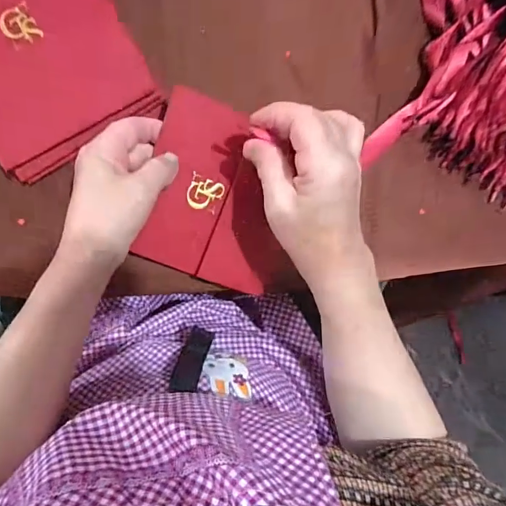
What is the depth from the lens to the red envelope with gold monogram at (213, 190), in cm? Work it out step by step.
Opposite edges: (237, 111), (198, 277)
Real span across the line of sight ≈ 14.7 cm
Apparent span = √((237 − 198)² + (277 − 111)²) = 171 px
Focal length ≈ 400 px
Distance = focal length × real span ÷ apparent span = 400 × 14.7 ÷ 171 = 34.4 cm
